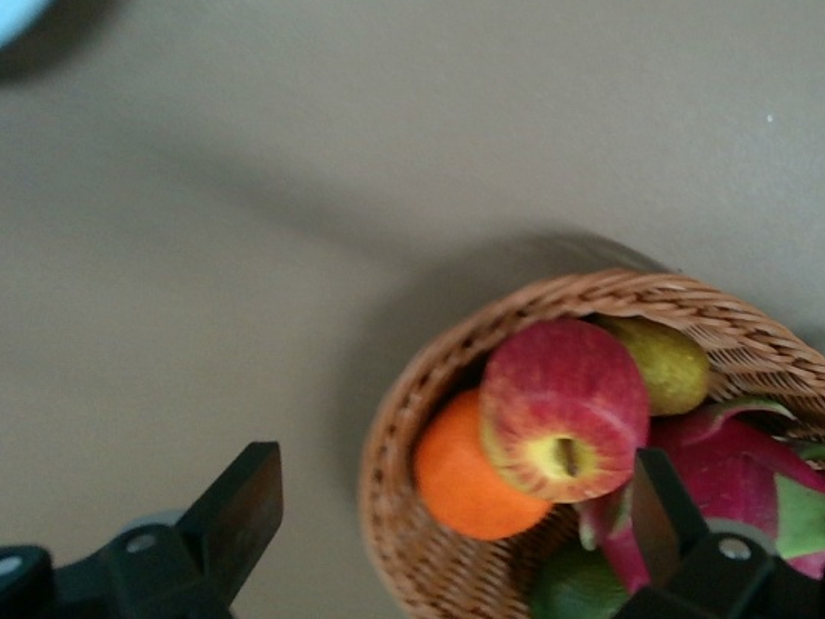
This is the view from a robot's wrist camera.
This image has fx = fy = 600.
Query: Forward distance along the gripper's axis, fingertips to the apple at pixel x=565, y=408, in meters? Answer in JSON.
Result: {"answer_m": 0.059}
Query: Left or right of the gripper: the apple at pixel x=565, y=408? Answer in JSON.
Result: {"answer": "right"}
